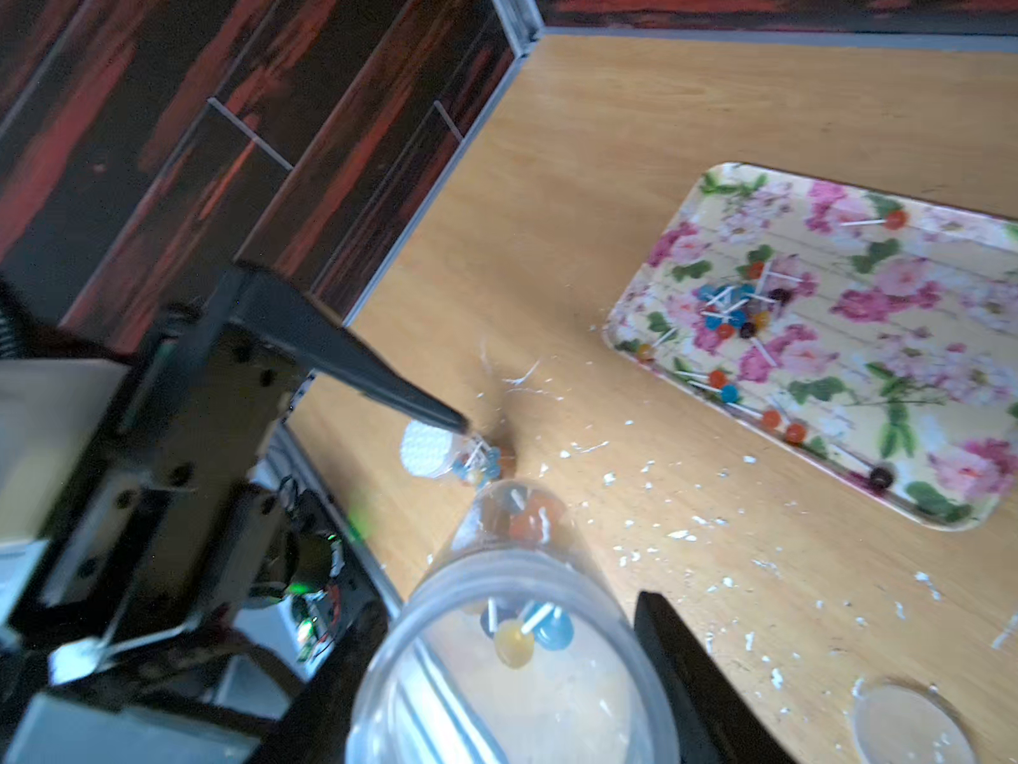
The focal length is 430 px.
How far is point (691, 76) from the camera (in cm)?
50.5
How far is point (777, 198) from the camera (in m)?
0.404
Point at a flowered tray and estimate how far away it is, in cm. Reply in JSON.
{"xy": [890, 330], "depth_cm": 32.8}
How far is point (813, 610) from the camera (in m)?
0.301
